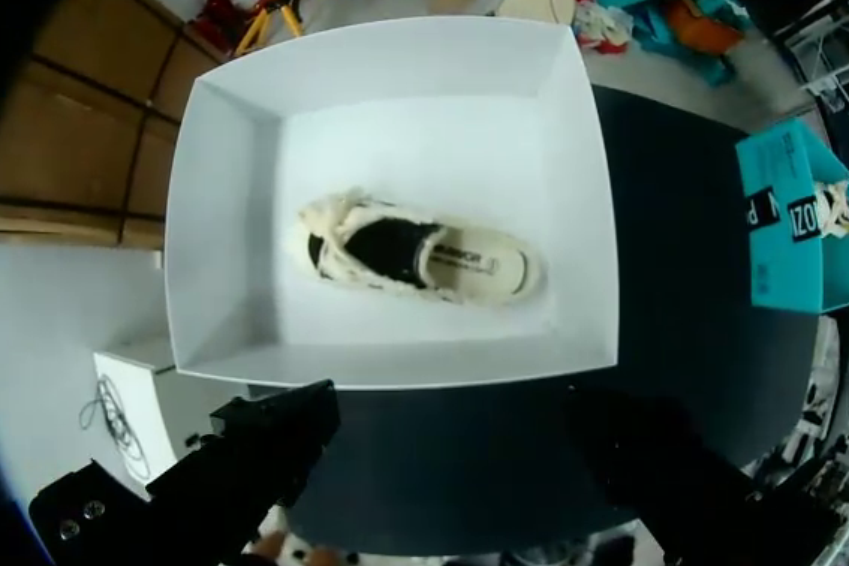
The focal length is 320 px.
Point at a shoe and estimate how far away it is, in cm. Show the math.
Pixel: (358, 241)
Endpoints: (404, 294), (427, 215)
Apparent size = √((427 − 404)² + (294 − 215)²) = 82 px
Physical size ≈ 7.3 cm
Distance from the camera = focal length × physical size / apparent size = 320 × 7.3 / 82 = 28.5 cm
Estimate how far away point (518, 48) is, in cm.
24.5
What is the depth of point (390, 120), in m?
0.339
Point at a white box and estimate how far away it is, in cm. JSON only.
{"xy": [445, 114], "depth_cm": 34.0}
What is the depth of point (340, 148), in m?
0.339
